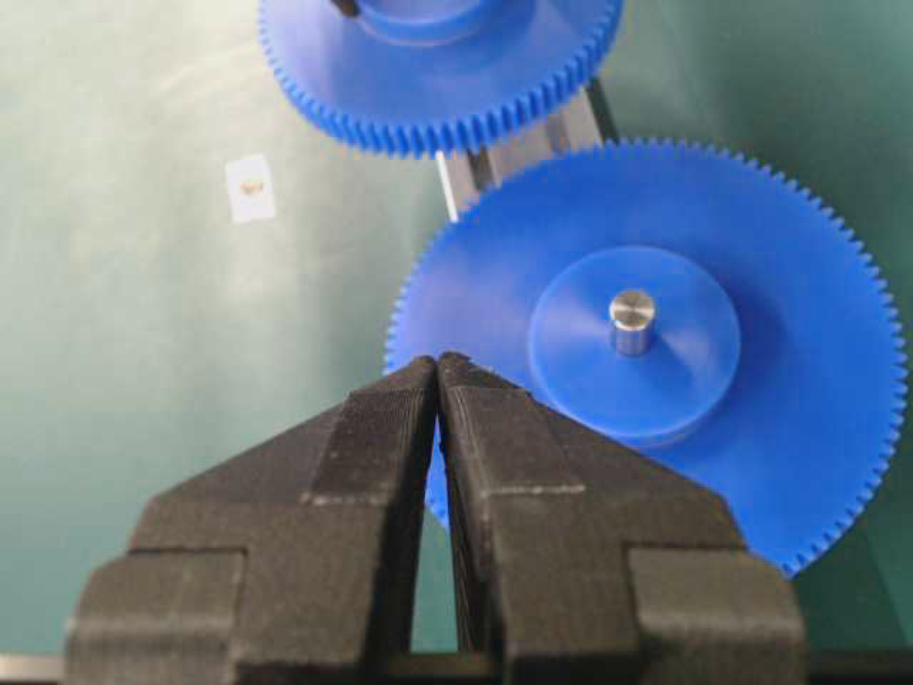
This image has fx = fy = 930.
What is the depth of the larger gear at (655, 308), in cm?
27.5
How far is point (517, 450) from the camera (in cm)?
10.1
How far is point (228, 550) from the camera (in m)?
0.08
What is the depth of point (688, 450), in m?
0.26
